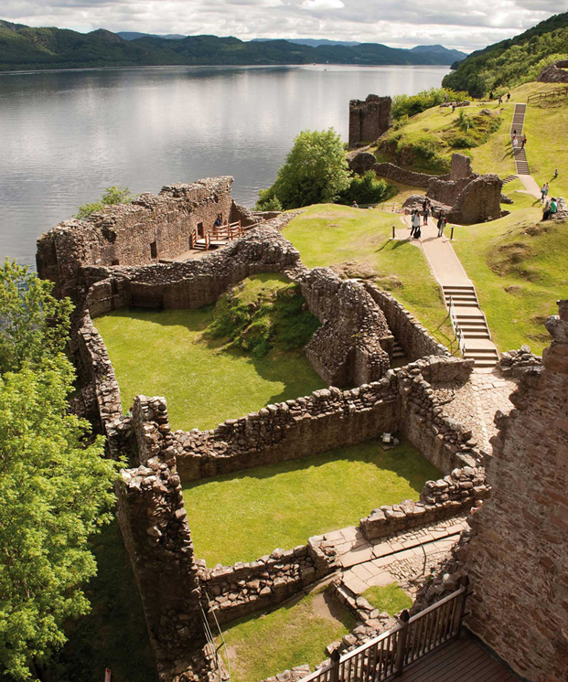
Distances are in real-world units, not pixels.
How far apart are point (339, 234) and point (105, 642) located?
2882cm

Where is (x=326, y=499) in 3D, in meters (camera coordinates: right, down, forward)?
(1.38, 5.09, 19.36)

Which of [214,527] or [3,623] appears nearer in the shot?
[3,623]

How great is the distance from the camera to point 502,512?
1080cm

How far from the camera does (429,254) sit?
31906 millimetres

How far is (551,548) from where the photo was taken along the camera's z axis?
1020cm

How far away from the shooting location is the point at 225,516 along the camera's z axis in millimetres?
18734

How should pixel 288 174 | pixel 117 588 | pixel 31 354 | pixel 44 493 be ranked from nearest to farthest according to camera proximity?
pixel 44 493 → pixel 117 588 → pixel 31 354 → pixel 288 174

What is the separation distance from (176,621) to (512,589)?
26.6 feet

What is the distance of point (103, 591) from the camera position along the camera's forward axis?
17297 millimetres

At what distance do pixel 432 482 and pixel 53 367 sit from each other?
43.6ft

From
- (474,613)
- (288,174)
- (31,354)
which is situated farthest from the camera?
(288,174)

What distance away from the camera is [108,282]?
115 ft

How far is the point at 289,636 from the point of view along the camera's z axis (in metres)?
14.6

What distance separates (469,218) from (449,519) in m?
30.2

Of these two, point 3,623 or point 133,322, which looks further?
point 133,322

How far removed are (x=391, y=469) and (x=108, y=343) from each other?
17.4 meters

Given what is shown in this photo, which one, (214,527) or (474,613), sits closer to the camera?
(474,613)

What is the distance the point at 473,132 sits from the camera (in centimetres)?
7419

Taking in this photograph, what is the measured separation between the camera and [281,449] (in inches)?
842

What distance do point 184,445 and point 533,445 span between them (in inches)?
502

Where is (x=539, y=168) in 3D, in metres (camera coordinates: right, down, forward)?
(25.62, -17.31, 60.59)

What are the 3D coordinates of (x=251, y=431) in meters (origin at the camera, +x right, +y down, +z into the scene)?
(-1.10, 3.10, 20.77)
